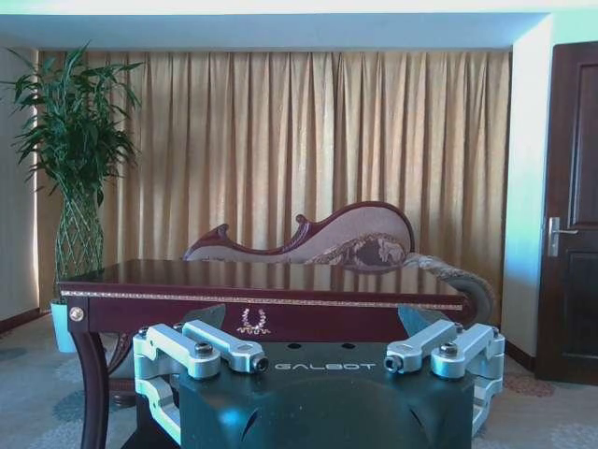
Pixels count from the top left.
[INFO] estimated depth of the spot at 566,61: 213 cm.
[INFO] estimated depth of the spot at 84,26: 257 cm.
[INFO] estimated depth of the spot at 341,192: 318 cm.
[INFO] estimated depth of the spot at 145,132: 321 cm.
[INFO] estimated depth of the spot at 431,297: 102 cm.
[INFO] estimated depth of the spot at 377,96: 314 cm.
